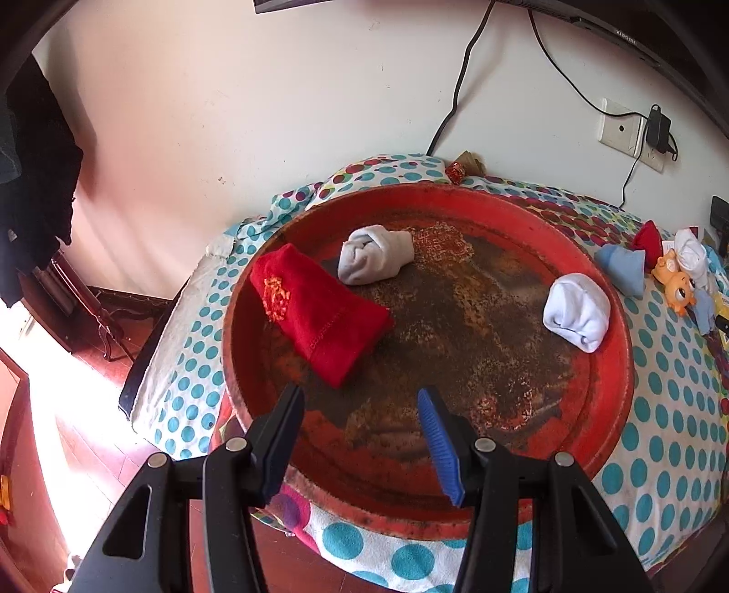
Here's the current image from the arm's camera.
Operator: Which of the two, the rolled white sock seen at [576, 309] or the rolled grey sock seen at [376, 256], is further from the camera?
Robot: the rolled grey sock
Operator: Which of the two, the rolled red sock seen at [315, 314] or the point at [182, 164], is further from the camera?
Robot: the point at [182, 164]
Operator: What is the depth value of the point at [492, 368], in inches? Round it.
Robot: 7 inches
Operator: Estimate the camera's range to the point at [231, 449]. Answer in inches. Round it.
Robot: 3 inches
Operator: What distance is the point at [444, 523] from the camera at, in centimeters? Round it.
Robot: 10 centimeters
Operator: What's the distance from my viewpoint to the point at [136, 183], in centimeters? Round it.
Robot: 55 centimeters
